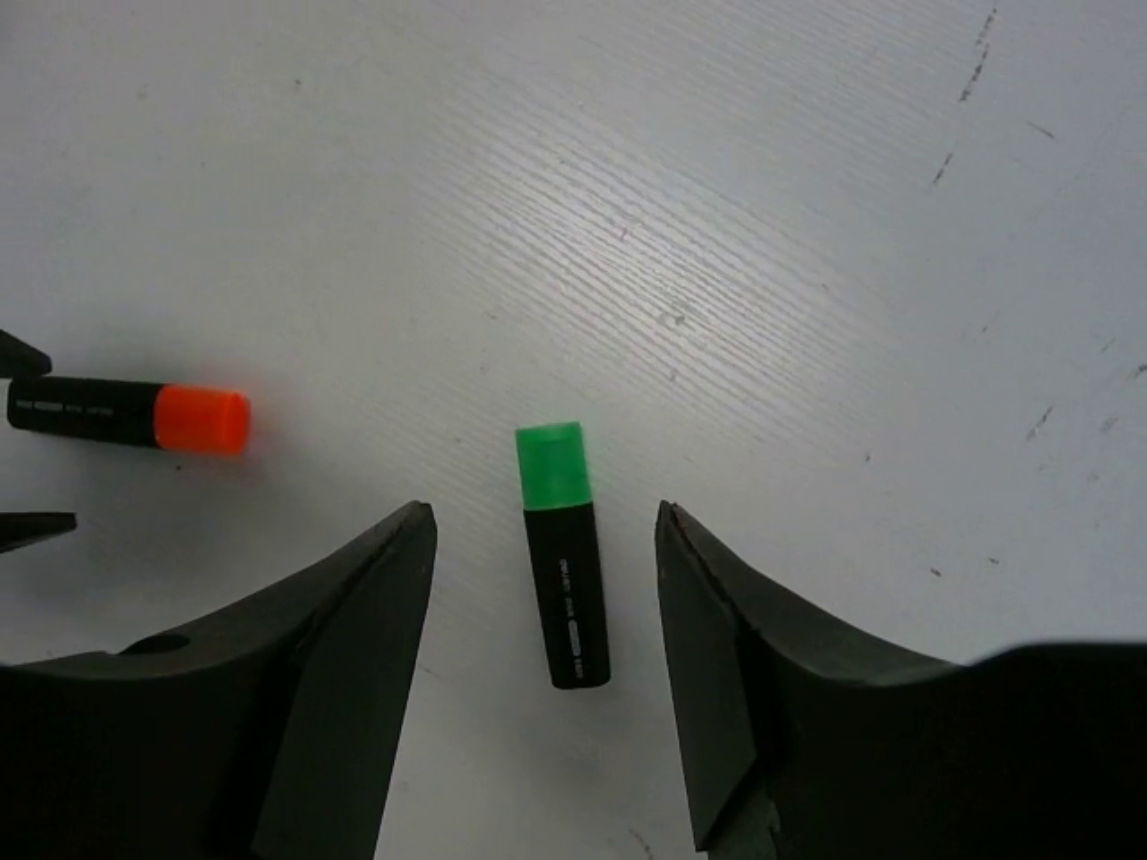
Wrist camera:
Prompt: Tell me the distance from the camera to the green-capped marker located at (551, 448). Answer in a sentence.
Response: Measured from the camera, the green-capped marker located at (551, 448) is 27 cm away.

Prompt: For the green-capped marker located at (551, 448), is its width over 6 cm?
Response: no

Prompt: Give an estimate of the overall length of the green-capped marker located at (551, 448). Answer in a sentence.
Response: The physical length of the green-capped marker located at (551, 448) comes to roughly 10 cm.

